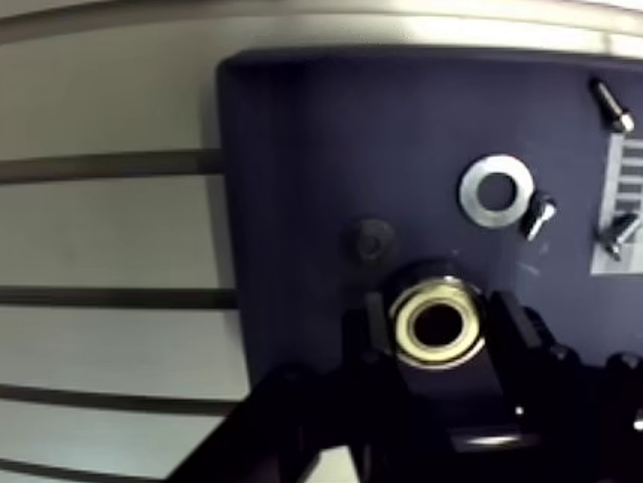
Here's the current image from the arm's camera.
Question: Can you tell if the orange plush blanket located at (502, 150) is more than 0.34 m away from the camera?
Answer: Orange plush blanket not visible.

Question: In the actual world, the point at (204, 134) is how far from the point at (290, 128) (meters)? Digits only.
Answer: 0.028

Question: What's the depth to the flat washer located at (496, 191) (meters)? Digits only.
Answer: 0.172

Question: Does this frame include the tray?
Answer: Yes.

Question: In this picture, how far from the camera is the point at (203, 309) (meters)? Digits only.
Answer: 0.202

